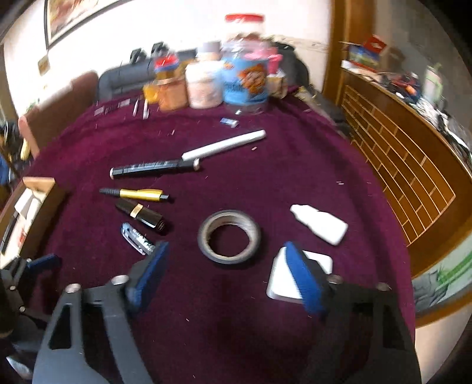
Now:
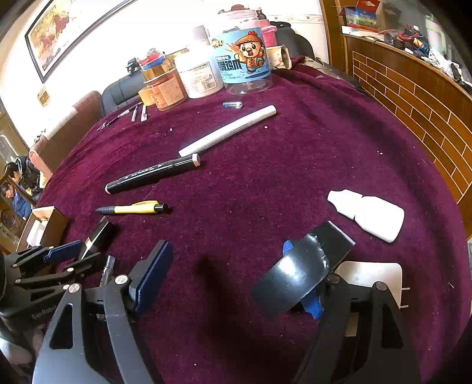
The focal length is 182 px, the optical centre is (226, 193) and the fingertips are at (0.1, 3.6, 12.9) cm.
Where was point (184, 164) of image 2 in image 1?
[185, 167]
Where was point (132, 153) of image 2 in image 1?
[135, 145]
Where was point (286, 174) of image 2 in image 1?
[265, 187]
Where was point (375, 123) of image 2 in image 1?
[341, 160]
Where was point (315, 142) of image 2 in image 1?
[291, 166]
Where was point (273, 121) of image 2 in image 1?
[262, 143]
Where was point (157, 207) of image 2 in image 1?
[162, 196]
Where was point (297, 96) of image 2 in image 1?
[284, 126]
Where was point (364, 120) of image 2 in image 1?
[332, 156]
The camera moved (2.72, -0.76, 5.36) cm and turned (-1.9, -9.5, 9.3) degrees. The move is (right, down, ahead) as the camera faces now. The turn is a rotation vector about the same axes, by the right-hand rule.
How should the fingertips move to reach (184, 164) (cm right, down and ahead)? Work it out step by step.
Same point in image 1: (185, 167)
Lens distortion: small
Without the rotation = (185, 167) rotated by (1.9, 9.5, -9.3) degrees = (212, 166)
Shift in x = 212 - 184 = 28 px
Pixels from centre = 212 - 226 = -14 px
Depth = (focal length * move right - pixels from centre * move ahead) / shift = (182 * 2.72 - (-14) * 5.36) / 28 = (495.04 - (-75.04)) / 28 = 570.08 / 28 = 20.4 cm
Right of the camera ~ -4.9 cm
Down from the camera ~ -3.3 cm
From the fingertips = (right, down, depth) - fingertips = (-4.9, -3.3, 20.4) - (0.1, 3.6, 12.9) = (-5.0, -6.9, 7.5) cm
Between the fingers? no
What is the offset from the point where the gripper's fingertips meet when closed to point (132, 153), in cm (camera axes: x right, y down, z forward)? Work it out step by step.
Same point in image 1: (135, 145)
Lens distortion: large, but it mostly cancels out here
Without the rotation = (135, 145) rotated by (1.9, 9.5, -9.3) degrees = (163, 154)
Shift in x = 163 - 132 = 31 px
Pixels from centre = 163 - 226 = -63 px
Depth = (focal length * move right - pixels from centre * move ahead) / shift = (182 * 2.72 - (-63) * 5.36) / 31 = (495.04 - (-337.68)) / 31 = 832.72 / 31 = 26.9 cm
Right of the camera ~ -15.6 cm
Down from the camera ~ -6.6 cm
From the fingertips = (right, down, depth) - fingertips = (-15.6, -6.6, 26.9) - (0.1, 3.6, 12.9) = (-15.7, -10.2, 14.0) cm
Between the fingers? no
